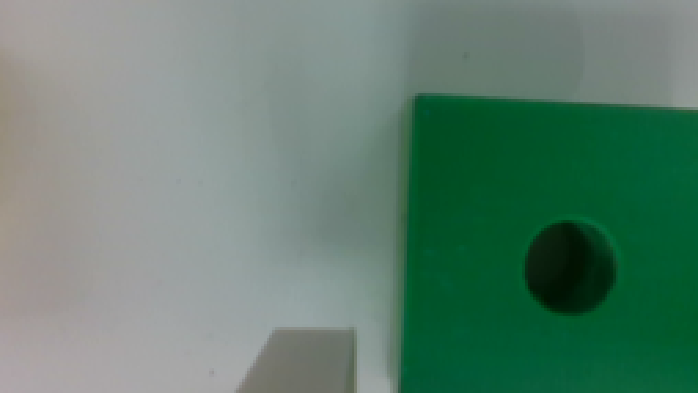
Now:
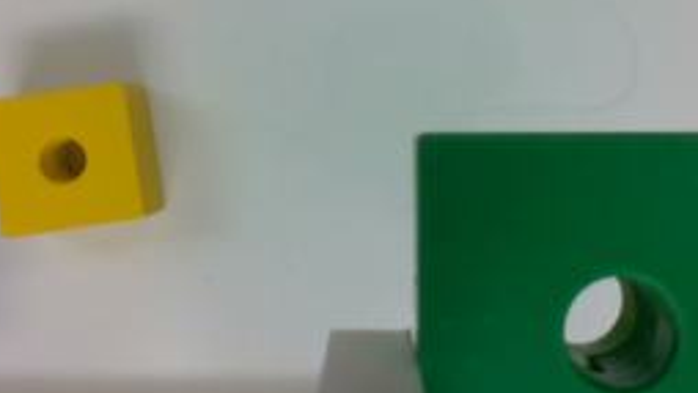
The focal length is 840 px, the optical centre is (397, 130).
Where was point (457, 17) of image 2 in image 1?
out of view
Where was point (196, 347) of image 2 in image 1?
out of view
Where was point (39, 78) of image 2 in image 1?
out of view
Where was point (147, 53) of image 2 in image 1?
out of view
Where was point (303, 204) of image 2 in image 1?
[238, 251]
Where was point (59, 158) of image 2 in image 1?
out of view
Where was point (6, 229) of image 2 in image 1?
out of view
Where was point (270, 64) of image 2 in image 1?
out of view
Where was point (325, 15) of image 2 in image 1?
out of view
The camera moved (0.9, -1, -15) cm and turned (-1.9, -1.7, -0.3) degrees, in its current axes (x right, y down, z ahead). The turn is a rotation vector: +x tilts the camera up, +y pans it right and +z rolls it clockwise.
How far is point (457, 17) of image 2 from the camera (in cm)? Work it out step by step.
In image 1: out of view, so can't triangulate
Depth ≈ 32.1 cm
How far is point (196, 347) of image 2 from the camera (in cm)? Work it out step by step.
In image 1: out of view, so can't triangulate
Depth ≈ 32.3 cm
